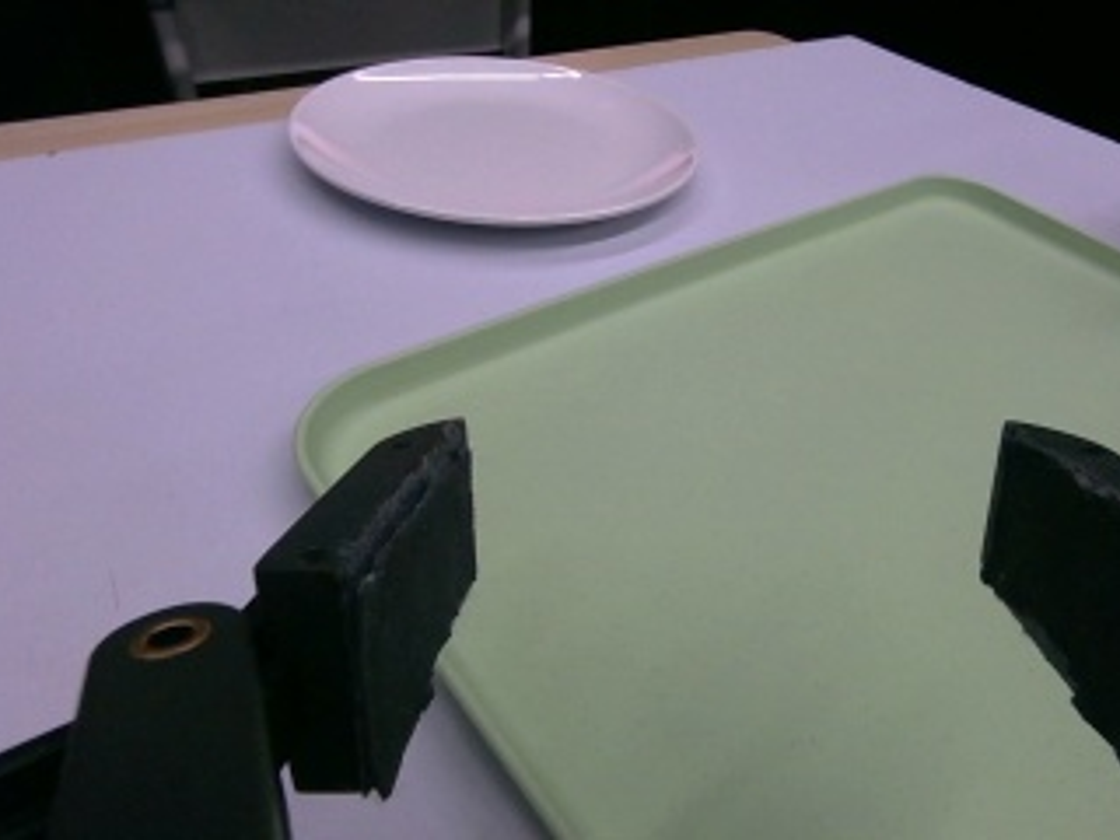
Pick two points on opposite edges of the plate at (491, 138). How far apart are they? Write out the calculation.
Physical size ≈ 20.0 cm
Opposite edges: (292, 141), (694, 141)
Apparent size = 694 - 292 = 402 px
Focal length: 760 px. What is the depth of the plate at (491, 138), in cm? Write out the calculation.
Depth = focal length × physical size / apparent size = 760 × 20.0 / 402 = 37.8 cm
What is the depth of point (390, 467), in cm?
8.4
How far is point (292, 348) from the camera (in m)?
0.27
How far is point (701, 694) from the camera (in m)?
0.19
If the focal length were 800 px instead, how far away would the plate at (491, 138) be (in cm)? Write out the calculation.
Depth = focal length × physical size / apparent size = 800 × 20.0 / 402 = 39.8 cm
